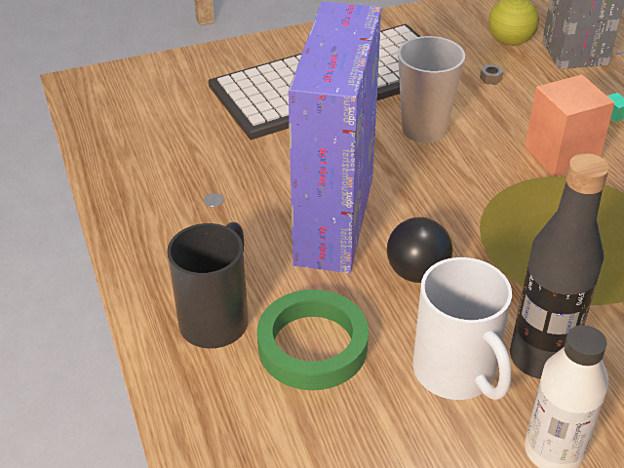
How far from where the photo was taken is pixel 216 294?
850 millimetres

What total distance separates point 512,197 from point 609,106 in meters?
0.151

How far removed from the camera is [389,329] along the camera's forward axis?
36.03 inches

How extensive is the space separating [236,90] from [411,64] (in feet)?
0.745

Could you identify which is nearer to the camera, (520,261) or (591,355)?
(591,355)

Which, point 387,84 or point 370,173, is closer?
point 370,173

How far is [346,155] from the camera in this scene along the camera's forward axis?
866 mm

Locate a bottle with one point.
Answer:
[562,269]

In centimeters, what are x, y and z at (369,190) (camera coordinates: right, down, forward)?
(6.4, -4.9, 105.6)

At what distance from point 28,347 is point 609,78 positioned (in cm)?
122.7

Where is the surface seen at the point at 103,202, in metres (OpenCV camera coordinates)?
(-0.235, -0.036, 1.056)

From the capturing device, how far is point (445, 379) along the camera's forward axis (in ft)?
2.746

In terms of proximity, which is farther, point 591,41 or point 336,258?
point 591,41

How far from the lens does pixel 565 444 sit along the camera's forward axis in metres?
0.765

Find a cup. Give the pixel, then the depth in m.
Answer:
[428, 88], 1.067 m

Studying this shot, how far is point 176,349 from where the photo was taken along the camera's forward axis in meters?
0.898

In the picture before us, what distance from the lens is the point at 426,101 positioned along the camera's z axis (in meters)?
1.083

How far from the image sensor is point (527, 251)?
0.988 meters

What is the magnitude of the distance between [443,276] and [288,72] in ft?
1.543
